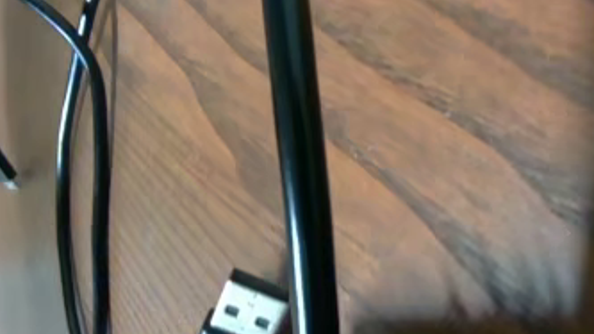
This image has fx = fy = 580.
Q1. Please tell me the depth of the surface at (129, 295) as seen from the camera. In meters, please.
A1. 0.170 meters.

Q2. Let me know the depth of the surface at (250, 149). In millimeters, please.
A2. Roughly 121 millimeters.

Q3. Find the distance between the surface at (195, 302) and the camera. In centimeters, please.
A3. Estimated at 13.8 centimeters.

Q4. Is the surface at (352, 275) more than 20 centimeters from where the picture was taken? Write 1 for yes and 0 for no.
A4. 0

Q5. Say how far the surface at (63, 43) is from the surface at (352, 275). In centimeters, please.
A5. My estimate is 17.3 centimeters.

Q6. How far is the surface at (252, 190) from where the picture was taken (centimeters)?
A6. Roughly 12.0 centimeters from the viewpoint.

